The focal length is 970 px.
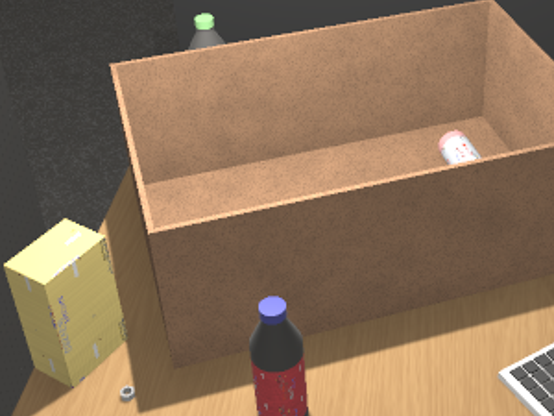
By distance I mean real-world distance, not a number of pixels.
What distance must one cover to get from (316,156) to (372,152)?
0.296 feet

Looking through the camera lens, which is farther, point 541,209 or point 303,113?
point 303,113

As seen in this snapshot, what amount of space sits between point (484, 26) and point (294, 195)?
16.07 inches

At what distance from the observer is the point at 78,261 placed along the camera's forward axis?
1.155 m

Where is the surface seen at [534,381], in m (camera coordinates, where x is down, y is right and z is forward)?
(0.208, 0.308, 1.151)

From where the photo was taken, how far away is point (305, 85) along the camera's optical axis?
1505 millimetres

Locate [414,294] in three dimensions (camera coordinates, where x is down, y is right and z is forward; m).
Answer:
(0.114, 0.181, 1.271)

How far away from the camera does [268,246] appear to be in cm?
115.9

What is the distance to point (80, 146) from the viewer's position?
2724mm

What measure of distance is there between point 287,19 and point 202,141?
414 millimetres

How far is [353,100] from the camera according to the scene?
5.065 feet

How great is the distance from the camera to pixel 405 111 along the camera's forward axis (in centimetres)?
158.2

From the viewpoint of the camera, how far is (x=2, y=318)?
189.7 centimetres

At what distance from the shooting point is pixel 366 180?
4.954 feet
